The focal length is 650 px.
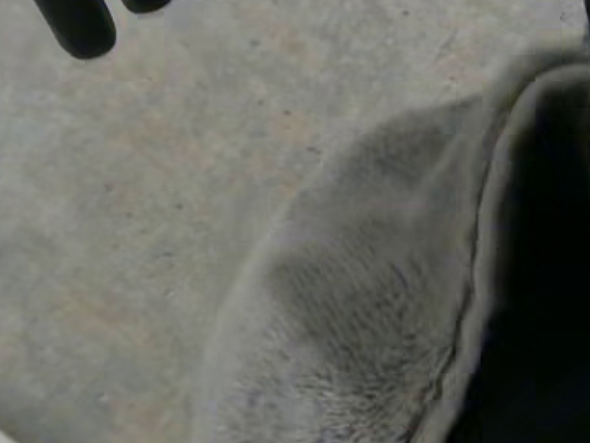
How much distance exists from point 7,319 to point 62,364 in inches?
1.96

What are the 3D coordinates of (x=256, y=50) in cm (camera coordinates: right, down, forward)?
(-2.8, -12.3, 46.2)

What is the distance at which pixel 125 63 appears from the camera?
1.503 ft

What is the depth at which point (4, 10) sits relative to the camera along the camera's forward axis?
0.449 metres

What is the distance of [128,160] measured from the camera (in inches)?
18.37

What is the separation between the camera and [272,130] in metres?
0.470

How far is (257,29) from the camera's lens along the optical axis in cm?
46.0

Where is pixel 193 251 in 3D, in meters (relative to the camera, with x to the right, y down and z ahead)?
(-0.073, 0.021, 0.477)

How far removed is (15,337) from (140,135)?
168 millimetres

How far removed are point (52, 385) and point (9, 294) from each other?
7.2cm

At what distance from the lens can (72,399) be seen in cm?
48.5

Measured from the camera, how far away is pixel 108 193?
46.9 centimetres

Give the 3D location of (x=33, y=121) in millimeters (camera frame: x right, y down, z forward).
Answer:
(-183, -70, 460)

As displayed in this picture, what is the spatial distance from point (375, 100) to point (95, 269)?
0.773 feet

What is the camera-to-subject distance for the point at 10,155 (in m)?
0.462

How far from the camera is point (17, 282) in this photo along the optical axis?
473mm

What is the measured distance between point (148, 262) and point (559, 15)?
14.04 inches

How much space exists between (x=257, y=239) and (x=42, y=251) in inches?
5.98
